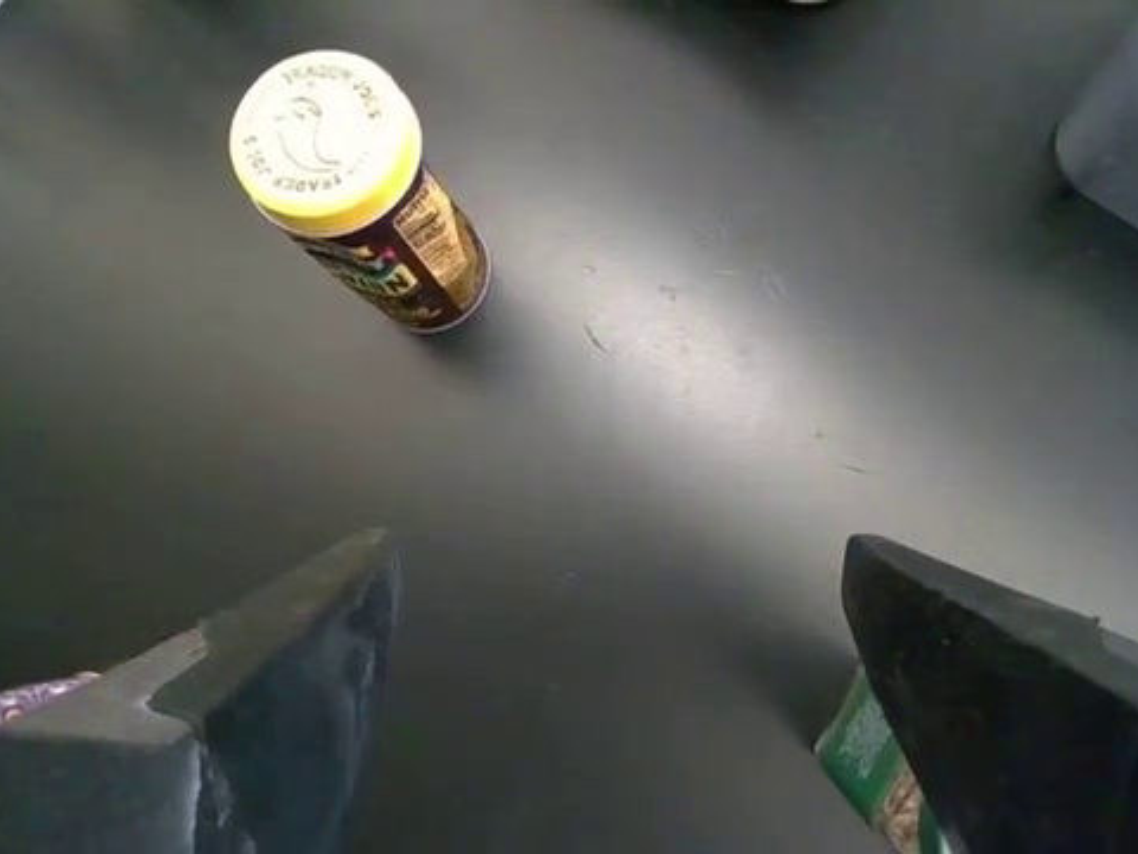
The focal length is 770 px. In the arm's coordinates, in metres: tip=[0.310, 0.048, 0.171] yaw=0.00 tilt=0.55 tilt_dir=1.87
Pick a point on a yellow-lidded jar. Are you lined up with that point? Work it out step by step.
Yellow-lidded jar: pixel (335, 176)
Going straight down, the gripper lands at: (667, 562)
Error right in the picture ~ -0.081 m
Error up in the picture ~ 0.100 m
Picture right, in the arm's axes = (cos(yaw), sin(yaw)) = (cos(0.00), sin(0.00)) = (1.000, 0.000)
Picture up, in the arm's axes = (-sin(yaw), cos(yaw)) = (0.000, 1.000)
Move = error right * picture right + error up * picture up = -0.081 * (1.000, 0.000) + 0.100 * (0.000, 1.000) = (-0.081, 0.100) m
Target = tip + move = (0.310, 0.048) + (-0.081, 0.100) = (0.229, 0.148) m
Length of the move = sqrt((-0.081)**2 + 0.100**2) = 0.129 m
Lined up (within 0.02 m)? 0.129 >= 0.02, so no
